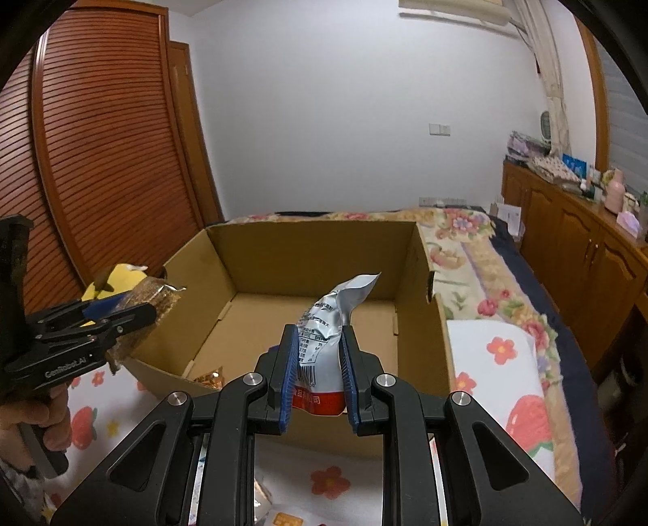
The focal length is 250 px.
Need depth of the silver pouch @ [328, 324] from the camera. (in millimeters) The camera is 118 mm from the silver pouch @ [328, 324].
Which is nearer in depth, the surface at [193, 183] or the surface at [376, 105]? The nearer one is the surface at [193, 183].
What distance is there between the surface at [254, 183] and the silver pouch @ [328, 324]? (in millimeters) I'd say 2141 mm.
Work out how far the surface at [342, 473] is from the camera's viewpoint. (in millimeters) The depth is 165 mm.
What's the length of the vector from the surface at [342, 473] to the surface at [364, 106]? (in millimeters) Estimated: 1946 mm.
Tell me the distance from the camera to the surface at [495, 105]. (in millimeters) 1223 mm, roughly.
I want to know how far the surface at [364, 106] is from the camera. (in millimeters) About 1518 mm from the camera.
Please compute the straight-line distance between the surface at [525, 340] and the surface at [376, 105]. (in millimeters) roughly 1800 mm
